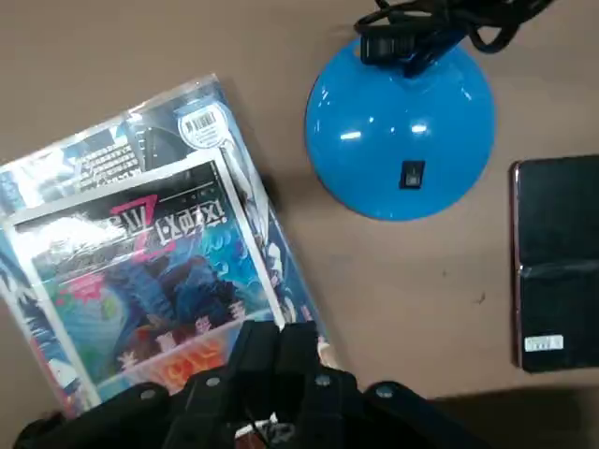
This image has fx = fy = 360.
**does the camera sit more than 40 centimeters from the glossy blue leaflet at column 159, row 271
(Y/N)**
N

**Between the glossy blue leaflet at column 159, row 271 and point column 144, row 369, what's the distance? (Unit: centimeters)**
roughly 7 centimeters

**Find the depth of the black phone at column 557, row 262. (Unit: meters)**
roughly 0.28 meters

